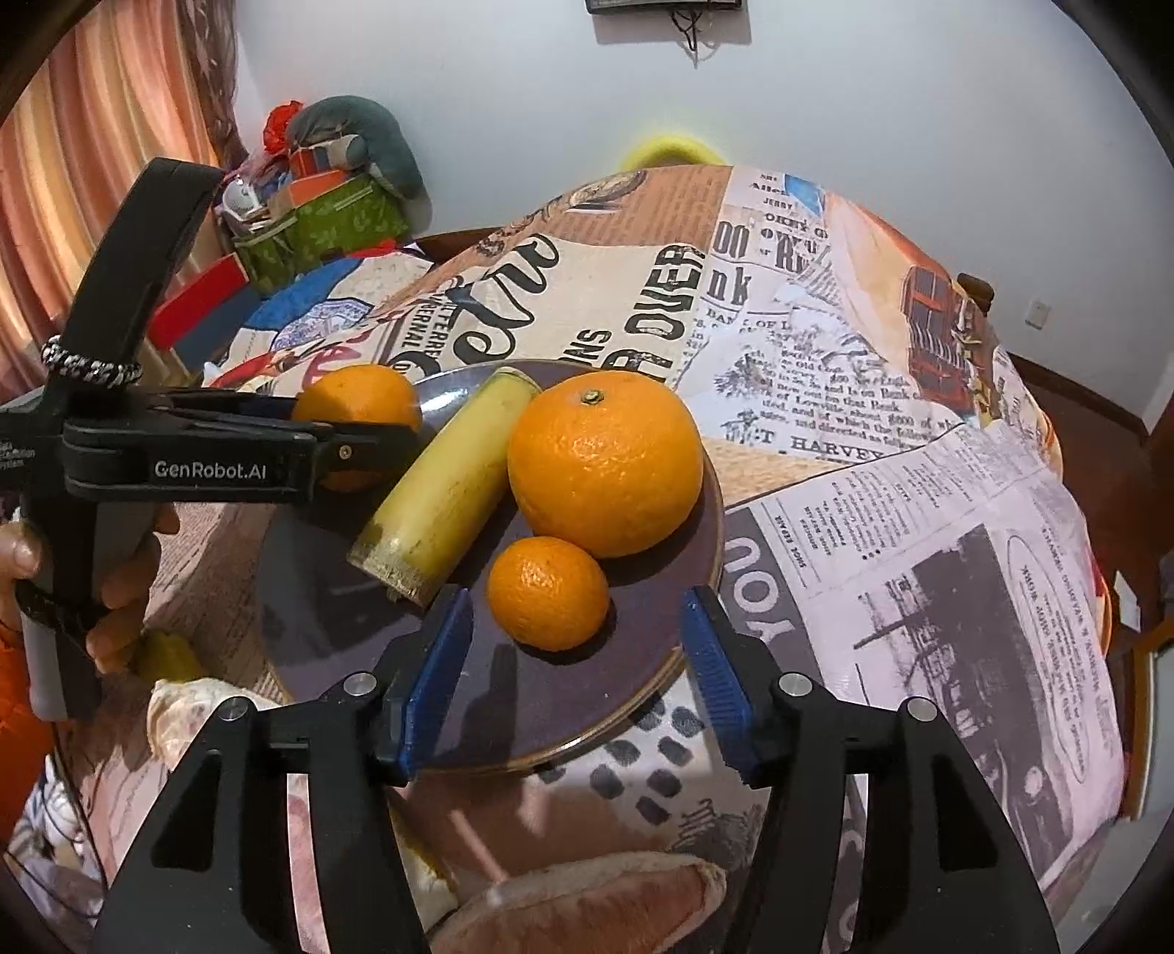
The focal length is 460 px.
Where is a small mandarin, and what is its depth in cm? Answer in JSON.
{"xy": [549, 593], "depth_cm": 12.6}
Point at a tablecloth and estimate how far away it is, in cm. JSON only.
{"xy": [881, 471], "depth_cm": 17.2}
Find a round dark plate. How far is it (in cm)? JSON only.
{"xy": [329, 616], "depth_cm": 15.9}
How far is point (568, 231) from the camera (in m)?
0.379
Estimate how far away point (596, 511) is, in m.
0.133
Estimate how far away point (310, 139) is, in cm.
103.1
